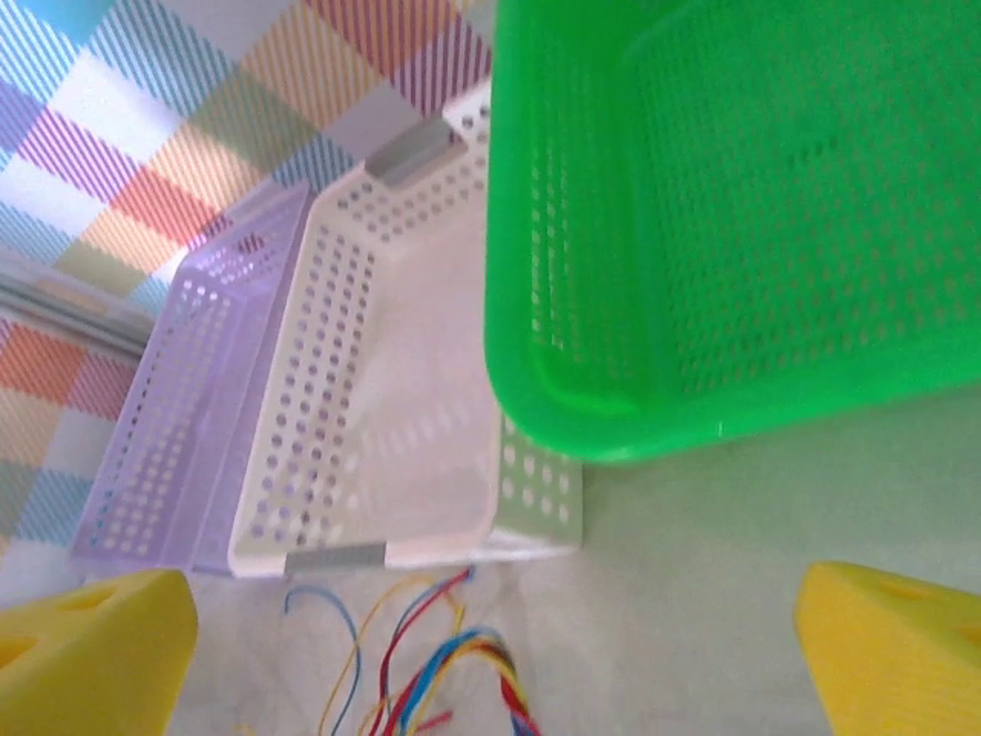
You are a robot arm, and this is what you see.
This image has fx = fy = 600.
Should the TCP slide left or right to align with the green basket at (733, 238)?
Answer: I'm going with right.
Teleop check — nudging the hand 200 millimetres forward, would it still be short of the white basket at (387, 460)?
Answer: Yes
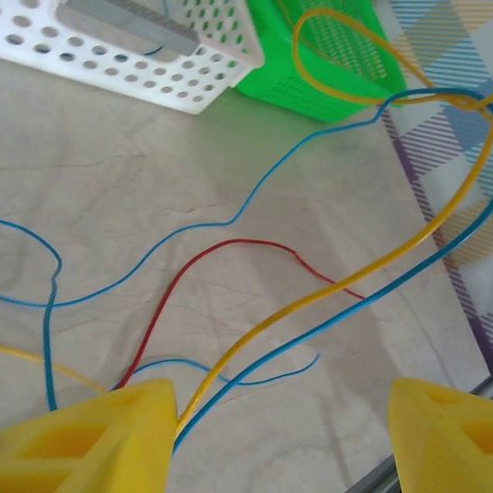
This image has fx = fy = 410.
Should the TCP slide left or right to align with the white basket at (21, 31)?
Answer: I'm going with left.
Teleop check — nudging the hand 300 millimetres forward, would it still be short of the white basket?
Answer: No
